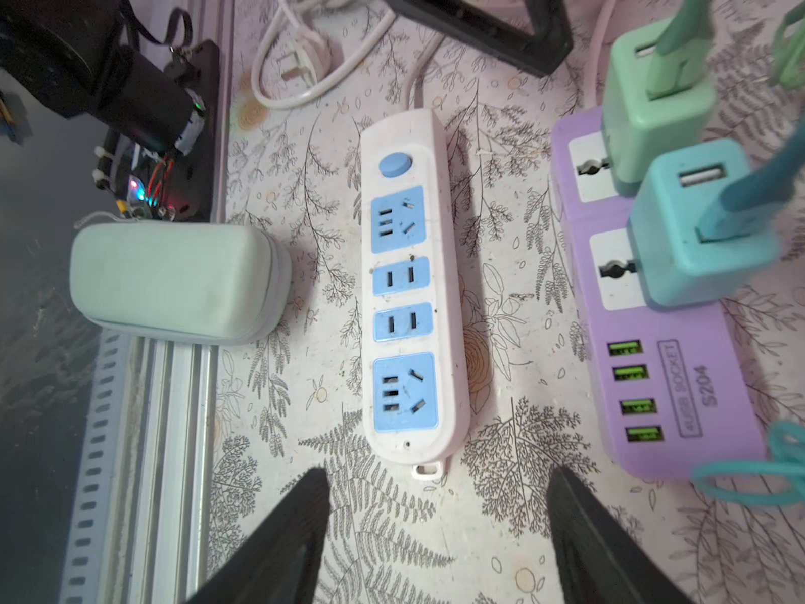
If the photo were a map with north at the top, would the teal plug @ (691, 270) be north of the purple power strip?
yes
After a horizontal flip of this photo, the purple power strip would be on which side of the gripper: right or left?
left
Would tapping the teal plug from the left move it closer to the middle of the image?
no
